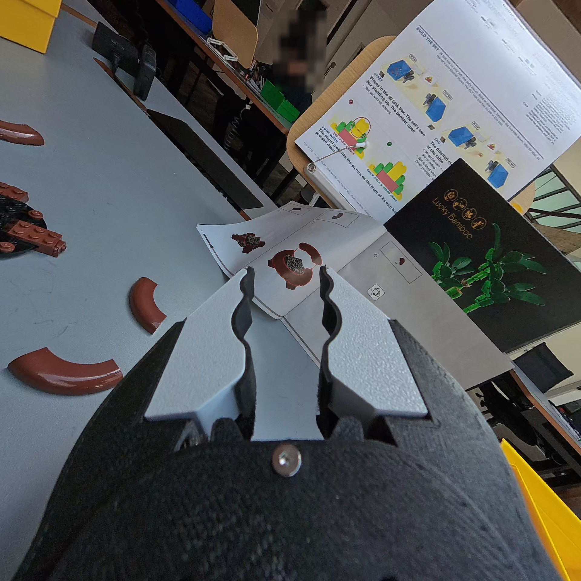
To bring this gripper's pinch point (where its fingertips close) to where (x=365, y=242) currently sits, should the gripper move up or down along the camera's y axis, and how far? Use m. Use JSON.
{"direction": "up", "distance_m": 0.045}

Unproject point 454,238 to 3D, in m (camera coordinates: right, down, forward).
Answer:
(0.178, -0.056, 0.264)

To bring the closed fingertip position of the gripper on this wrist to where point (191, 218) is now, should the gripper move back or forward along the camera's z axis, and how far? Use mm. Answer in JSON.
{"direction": "forward", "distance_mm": 181}

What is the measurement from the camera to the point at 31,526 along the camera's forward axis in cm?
11.1

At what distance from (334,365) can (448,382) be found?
32 mm

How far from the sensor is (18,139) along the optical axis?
0.225 metres

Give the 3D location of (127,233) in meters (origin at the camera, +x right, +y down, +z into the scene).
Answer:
(-0.165, -0.057, 0.247)

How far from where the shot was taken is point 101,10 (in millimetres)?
2519

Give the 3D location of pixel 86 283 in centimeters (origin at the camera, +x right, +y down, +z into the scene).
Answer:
(-16.1, -0.5, 19.2)

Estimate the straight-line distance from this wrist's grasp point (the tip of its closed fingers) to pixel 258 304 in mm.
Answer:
147

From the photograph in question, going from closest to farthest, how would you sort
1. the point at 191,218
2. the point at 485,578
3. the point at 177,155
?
the point at 485,578 → the point at 191,218 → the point at 177,155

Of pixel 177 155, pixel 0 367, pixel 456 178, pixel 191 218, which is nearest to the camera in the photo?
pixel 0 367

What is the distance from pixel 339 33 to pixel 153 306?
512.8cm

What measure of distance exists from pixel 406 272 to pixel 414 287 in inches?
0.79

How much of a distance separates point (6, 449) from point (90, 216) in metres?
0.192

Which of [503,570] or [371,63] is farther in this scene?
[371,63]

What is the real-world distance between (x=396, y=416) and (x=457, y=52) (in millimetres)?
511

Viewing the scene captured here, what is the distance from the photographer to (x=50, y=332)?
15.8 cm

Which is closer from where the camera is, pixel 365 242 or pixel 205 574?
pixel 205 574

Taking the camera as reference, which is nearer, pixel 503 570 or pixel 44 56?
pixel 503 570

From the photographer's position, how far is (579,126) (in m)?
0.349

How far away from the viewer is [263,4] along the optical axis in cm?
373.4

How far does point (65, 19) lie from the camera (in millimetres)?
451

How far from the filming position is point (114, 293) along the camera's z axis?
0.662 feet

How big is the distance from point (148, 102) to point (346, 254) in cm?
49.5

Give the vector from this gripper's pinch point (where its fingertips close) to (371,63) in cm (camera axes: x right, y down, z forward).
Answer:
(12.2, -32.4, 20.9)

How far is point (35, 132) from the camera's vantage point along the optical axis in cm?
23.6
